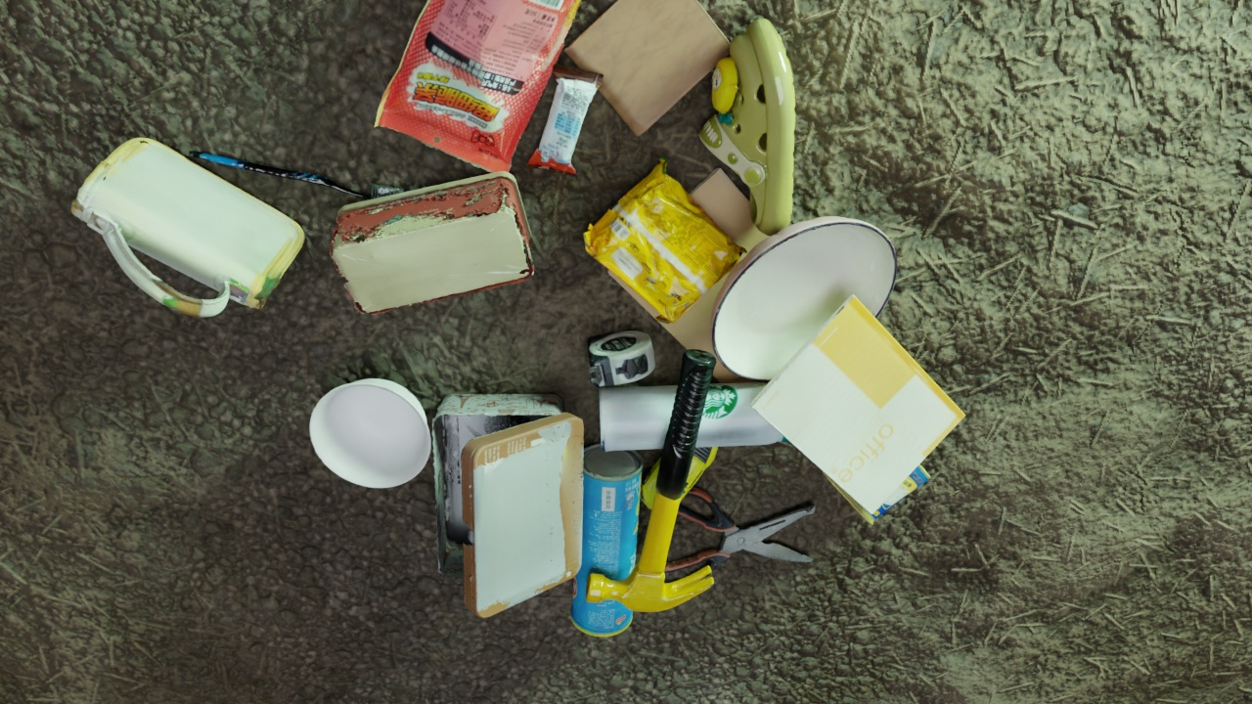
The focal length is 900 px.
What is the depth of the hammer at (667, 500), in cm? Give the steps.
Opposite edges: (706, 352), (598, 602)
True size across the view: about 27.2 cm
Apparent size = sqrt((706 - 598)^2 + (602 - 352)^2) = 272 px
Distance from the camera = focal length * true size / apparent size = 900 * 27.2 / 272 = 90.0 cm
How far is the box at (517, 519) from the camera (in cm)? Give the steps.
Opposite edges: (487, 394), (487, 617)
True size across the view: about 21.7 cm
Apparent size = 617 - 394 = 223 px
Distance from the camera = focal length * true size / apparent size = 900 * 21.7 / 223 = 87.6 cm
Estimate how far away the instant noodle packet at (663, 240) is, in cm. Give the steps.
Opposite edges: (619, 199), (704, 293)
True size across the view: about 11.8 cm
Apparent size = sqrt((704 - 619)^2 + (293 - 199)^2) = 127 px
Distance from the camera = focal length * true size / apparent size = 900 * 11.8 / 127 = 83.6 cm
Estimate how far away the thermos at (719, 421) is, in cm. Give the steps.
Opposite edges: (600, 440), (782, 435)
True size across the view: about 18.5 cm
Apparent size = sqrt((782 - 600)^2 + (440 - 435)^2) = 182 px
Distance from the camera = focal length * true size / apparent size = 900 * 18.5 / 182 = 91.5 cm
